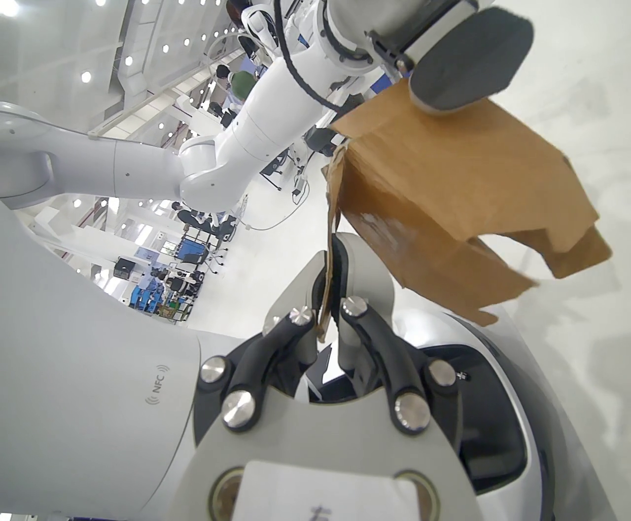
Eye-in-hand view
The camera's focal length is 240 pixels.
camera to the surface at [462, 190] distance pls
4.1 inches

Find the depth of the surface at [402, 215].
4.6 inches

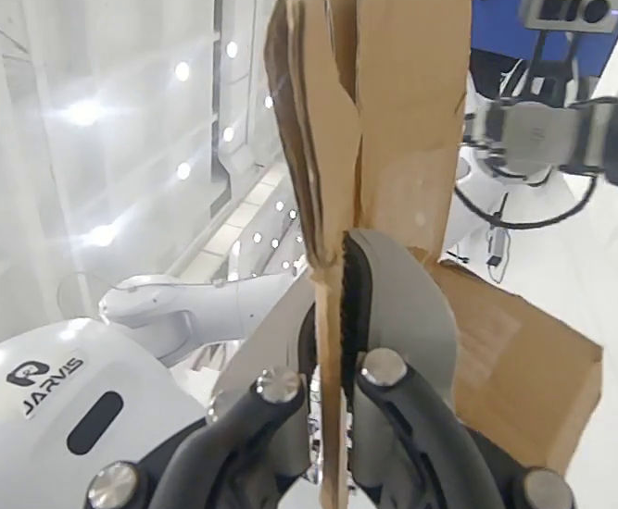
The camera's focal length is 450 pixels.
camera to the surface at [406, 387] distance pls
3.2 inches

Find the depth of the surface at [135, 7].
183.4 inches

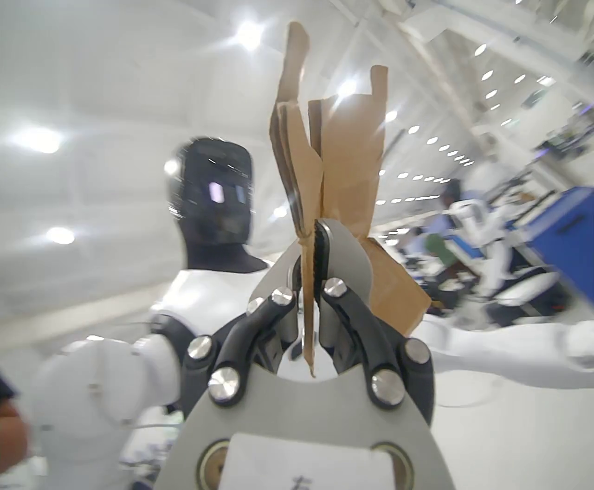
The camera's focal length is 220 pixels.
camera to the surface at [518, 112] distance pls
199.5 inches

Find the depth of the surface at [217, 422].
2.0 inches

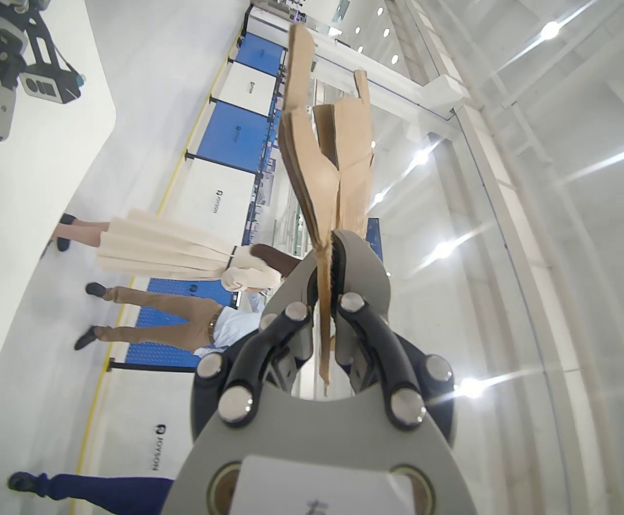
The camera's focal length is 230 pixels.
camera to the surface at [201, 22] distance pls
107.6 inches

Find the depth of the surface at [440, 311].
126.6 inches

